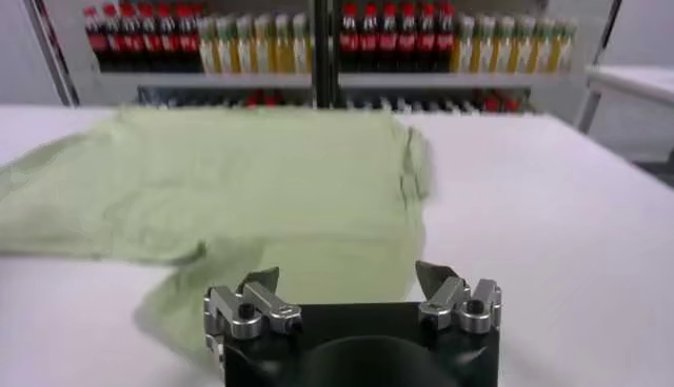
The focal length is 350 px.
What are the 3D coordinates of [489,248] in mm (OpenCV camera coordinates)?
(149, 51, 350)

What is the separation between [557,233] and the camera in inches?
14.37

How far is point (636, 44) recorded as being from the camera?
1919 millimetres

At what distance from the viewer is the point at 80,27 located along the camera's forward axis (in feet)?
4.517

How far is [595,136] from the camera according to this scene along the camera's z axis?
2.176 metres

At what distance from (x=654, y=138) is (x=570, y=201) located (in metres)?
2.425

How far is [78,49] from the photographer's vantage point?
140.8cm

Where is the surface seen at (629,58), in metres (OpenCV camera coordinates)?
(1.643, -0.794, 1.972)

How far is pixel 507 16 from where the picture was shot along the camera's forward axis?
125.8 centimetres

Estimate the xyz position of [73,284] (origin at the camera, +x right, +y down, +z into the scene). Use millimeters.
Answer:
(-242, 79, 313)

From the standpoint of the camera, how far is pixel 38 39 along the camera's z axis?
1961mm

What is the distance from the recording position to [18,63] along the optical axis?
2037mm

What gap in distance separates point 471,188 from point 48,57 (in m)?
2.571

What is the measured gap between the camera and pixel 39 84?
2113 mm

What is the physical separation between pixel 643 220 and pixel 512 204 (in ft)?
0.440

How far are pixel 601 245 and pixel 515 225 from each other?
0.264ft
